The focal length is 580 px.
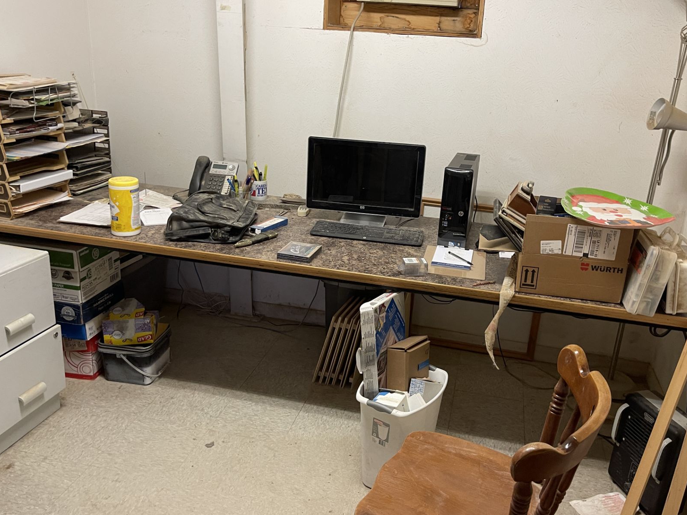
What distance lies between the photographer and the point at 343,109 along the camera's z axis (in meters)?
2.84

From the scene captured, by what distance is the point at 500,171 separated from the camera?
2.75 meters

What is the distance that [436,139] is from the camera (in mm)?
2774

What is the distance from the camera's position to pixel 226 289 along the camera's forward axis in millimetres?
3386

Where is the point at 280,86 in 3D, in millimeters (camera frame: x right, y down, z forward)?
(-312, -849, 2873)

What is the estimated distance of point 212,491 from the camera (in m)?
2.07

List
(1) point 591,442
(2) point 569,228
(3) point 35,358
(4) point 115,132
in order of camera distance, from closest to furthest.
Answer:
(1) point 591,442
(2) point 569,228
(3) point 35,358
(4) point 115,132

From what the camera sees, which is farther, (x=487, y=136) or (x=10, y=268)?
(x=487, y=136)

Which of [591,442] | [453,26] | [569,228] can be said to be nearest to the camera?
[591,442]

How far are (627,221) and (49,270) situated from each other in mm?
2084

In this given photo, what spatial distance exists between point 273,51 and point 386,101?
24.0 inches

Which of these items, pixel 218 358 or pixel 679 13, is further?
pixel 218 358

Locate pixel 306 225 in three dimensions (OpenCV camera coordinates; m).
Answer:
(-0.17, -0.14, 2.64)

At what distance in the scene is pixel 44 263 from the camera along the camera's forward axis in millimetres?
2250

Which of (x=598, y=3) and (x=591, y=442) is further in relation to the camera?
(x=598, y=3)

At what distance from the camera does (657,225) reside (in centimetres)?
179

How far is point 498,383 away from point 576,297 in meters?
0.91

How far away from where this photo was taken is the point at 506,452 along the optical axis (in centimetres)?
229

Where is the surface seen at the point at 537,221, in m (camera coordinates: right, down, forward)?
(0.63, -0.12, 1.89)

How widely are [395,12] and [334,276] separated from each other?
1368 mm

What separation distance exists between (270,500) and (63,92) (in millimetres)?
1923

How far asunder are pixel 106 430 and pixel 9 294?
0.65 metres

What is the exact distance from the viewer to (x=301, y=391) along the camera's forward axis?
266cm
